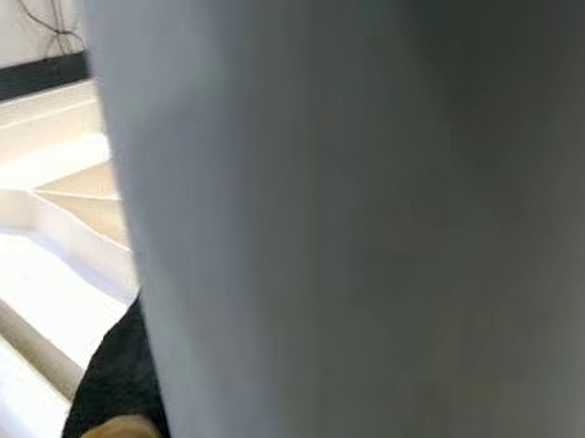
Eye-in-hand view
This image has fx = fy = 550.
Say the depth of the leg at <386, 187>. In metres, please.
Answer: About 0.050 metres.
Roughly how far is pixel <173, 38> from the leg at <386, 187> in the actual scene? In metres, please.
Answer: About 0.024 metres.
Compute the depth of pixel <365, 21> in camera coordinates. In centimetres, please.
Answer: About 4.4 centimetres.
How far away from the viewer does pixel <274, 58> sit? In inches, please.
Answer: About 1.8 inches.
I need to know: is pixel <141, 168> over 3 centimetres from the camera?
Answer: Yep.
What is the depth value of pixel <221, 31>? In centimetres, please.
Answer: About 4.7 centimetres.
